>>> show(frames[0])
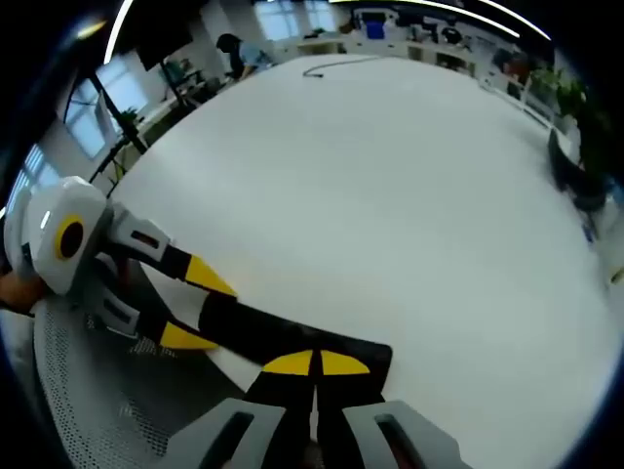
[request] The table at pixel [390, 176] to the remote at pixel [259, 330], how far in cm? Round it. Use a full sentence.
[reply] Measured in 3D, the distance from the table at pixel [390, 176] to the remote at pixel [259, 330] is 20 centimetres.
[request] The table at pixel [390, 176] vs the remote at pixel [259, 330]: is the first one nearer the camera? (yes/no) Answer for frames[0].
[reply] No
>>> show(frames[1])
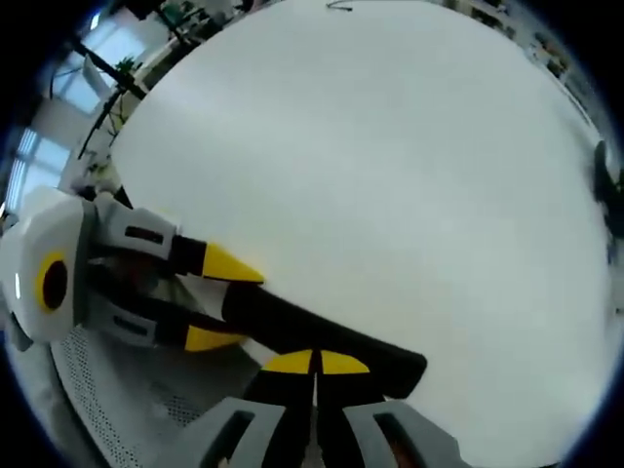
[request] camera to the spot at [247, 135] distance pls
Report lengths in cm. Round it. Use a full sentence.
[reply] From the viewpoint of this photo, the spot at [247, 135] is 18 centimetres away.
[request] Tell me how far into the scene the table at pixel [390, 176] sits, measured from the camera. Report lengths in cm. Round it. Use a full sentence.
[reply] From the lens, the table at pixel [390, 176] is about 15 centimetres away.
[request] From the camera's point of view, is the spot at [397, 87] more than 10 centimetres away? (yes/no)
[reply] Yes
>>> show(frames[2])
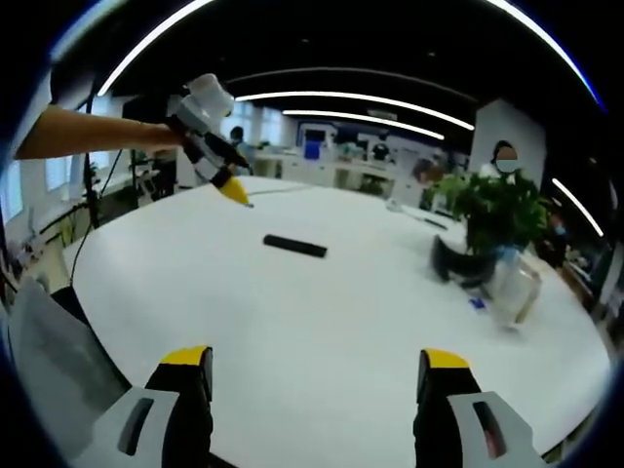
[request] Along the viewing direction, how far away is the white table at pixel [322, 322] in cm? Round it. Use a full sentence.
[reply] The z-distance from the camera to the white table at pixel [322, 322] is 30 centimetres.
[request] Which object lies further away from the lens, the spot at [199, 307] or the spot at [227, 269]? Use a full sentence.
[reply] Of the spot at [199, 307] and the spot at [227, 269], the one with the larger depth is the spot at [227, 269].
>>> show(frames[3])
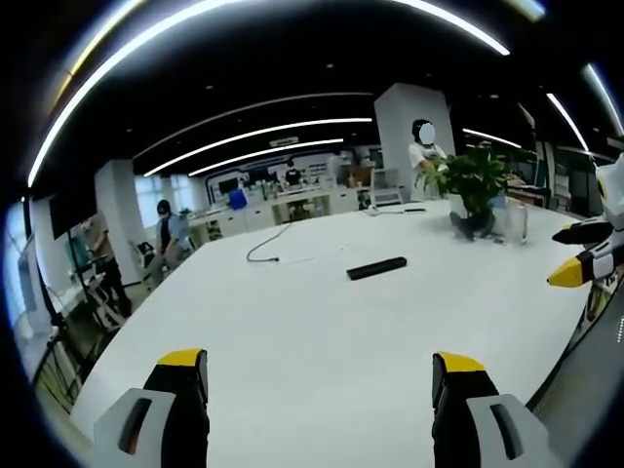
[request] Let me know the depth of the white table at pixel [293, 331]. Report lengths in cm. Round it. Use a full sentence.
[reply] The white table at pixel [293, 331] sits 33 centimetres from the camera.
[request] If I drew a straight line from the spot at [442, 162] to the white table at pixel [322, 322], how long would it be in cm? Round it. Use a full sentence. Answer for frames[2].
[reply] Measured in 3D, the distance from the spot at [442, 162] to the white table at pixel [322, 322] is 414 centimetres.
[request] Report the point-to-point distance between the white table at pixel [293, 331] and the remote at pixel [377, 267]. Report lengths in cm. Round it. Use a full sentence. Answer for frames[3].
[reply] distance from the white table at pixel [293, 331] to the remote at pixel [377, 267] is roughly 25 centimetres
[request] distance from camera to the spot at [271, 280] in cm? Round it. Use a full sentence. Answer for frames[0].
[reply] Relative to the camera, the spot at [271, 280] sits at a depth of 17 centimetres.
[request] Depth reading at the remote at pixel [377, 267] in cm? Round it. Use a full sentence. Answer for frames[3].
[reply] The remote at pixel [377, 267] lies at roughly 48 centimetres from the camera.
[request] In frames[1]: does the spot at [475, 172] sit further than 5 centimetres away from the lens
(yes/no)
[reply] Yes
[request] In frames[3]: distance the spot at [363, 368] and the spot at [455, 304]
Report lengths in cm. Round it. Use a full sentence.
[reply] The distance of the spot at [363, 368] from the spot at [455, 304] is about 21 centimetres.
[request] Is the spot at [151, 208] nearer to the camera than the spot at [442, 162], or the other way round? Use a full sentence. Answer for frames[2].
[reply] Checking the spot at [442, 162] against the spot at [151, 208], the one with less depth is the spot at [151, 208].
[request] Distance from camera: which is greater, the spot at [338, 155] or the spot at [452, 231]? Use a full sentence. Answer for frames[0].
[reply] When the spot at [338, 155] and the spot at [452, 231] are compared by camera distance, the farther is the spot at [338, 155].
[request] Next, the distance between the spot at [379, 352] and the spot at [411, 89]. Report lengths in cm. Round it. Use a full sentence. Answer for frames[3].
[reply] The actual distance between the spot at [379, 352] and the spot at [411, 89] is close to 348 centimetres.
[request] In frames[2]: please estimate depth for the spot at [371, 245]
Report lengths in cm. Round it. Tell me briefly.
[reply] The spot at [371, 245] is at a depth of 54 centimetres.
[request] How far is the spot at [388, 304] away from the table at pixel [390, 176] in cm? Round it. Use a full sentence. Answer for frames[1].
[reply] The distance from the spot at [388, 304] to the table at pixel [390, 176] is 10 centimetres.
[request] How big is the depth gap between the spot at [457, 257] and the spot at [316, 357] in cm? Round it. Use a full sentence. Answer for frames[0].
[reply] From the camera, the spot at [457, 257] is more distant than the spot at [316, 357] by 5 centimetres.
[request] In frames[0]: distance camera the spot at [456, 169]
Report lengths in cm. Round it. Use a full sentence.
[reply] The spot at [456, 169] appears at a camera distance of 19 centimetres.
